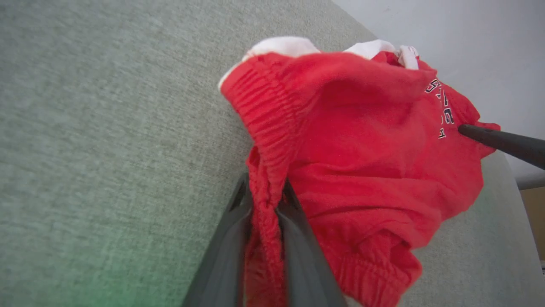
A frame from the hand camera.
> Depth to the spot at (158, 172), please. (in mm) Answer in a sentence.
The spot at (158, 172) appears at a camera distance of 86 millimeters.
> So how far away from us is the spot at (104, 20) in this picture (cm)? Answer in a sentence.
The range from the camera to the spot at (104, 20) is 10 centimeters.
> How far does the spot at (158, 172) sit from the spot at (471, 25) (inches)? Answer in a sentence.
The Euclidean distance from the spot at (471, 25) to the spot at (158, 172) measures 21 inches.
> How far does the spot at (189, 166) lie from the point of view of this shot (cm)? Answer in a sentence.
The spot at (189, 166) is at a depth of 9 centimeters.
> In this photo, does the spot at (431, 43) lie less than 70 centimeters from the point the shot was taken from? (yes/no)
yes
